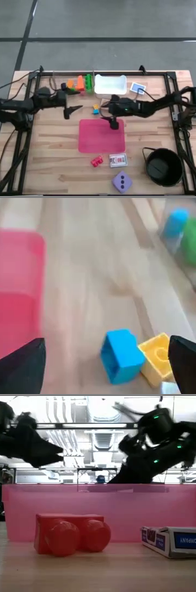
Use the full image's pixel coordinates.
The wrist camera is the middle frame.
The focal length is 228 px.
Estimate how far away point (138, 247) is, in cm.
32.4
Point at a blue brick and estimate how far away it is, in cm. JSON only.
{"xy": [121, 356], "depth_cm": 17.0}
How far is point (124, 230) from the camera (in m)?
0.350
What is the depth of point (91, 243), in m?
0.316
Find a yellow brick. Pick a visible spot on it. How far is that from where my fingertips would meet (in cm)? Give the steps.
Where the fingertips would meet: at (112, 349), depth ≈ 10.9 cm
Yellow brick: at (155, 358), depth ≈ 18.4 cm
Ahead = object depth − fingertip depth = 18.4 − 10.9 = 7.5 cm
Right of the fingertips ≈ 4.2 cm
Down from the fingertips ≈ 2.0 cm
Total distance = √(ahead² + right² + down²) = √(7.5² + 4.2² + 2.0²) = 8.8 cm
